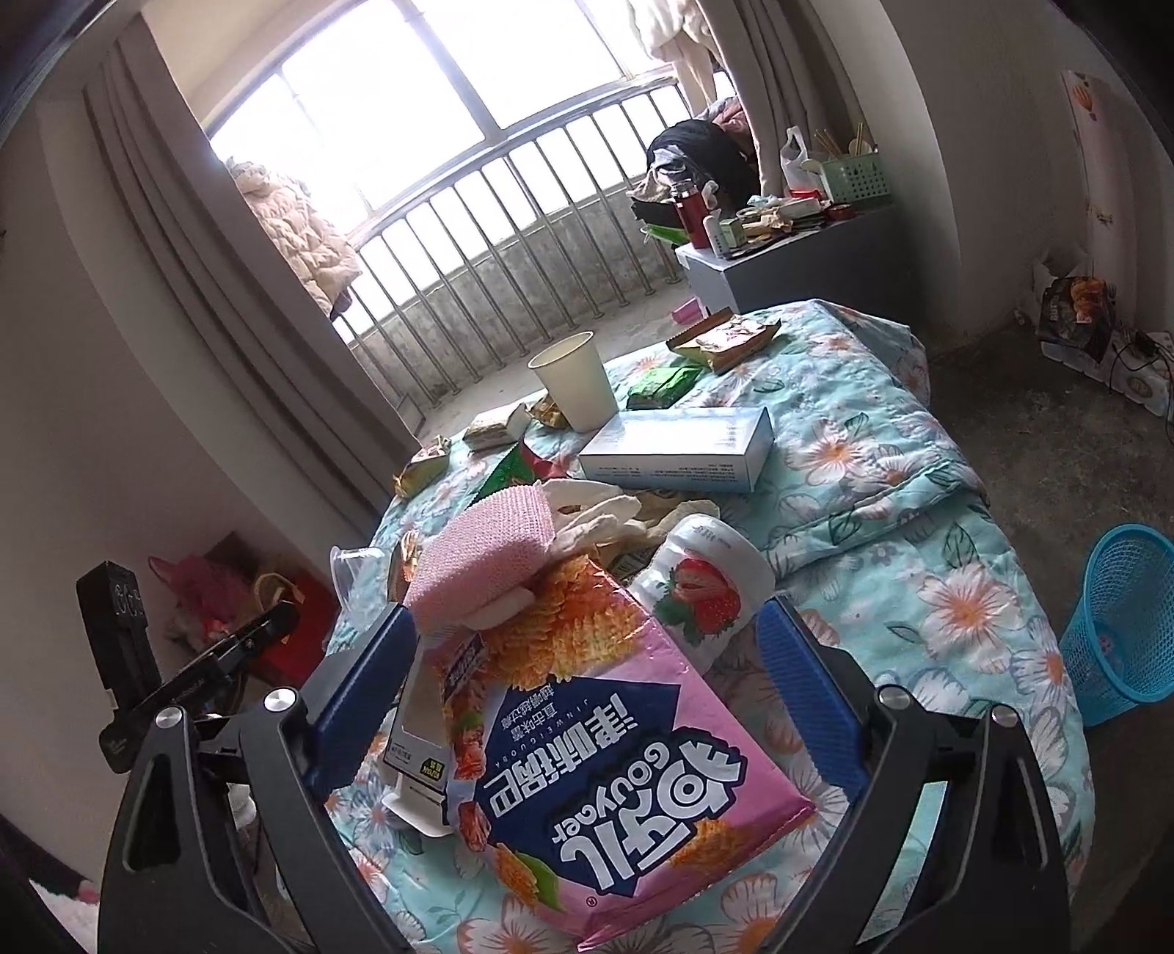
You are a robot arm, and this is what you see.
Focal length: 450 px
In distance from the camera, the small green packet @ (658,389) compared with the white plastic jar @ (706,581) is farther.
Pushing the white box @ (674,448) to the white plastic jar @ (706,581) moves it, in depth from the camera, closer
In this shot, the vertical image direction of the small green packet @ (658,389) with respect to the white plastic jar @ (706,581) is up.
